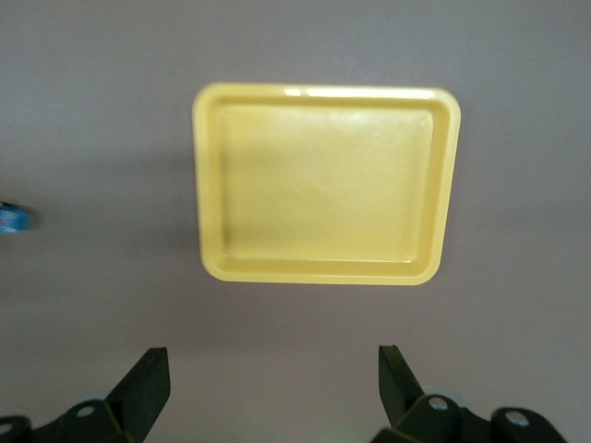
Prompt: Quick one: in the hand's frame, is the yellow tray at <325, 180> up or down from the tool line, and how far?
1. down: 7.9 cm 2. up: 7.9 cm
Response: 2.

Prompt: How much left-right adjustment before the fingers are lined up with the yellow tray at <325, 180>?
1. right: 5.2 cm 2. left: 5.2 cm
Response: 1.

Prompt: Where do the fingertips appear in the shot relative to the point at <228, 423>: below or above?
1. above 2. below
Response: 1.

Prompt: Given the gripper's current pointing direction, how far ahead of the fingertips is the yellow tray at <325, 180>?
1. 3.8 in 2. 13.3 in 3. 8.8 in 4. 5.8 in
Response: 2.

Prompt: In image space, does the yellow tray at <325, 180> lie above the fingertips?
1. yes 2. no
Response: 1.

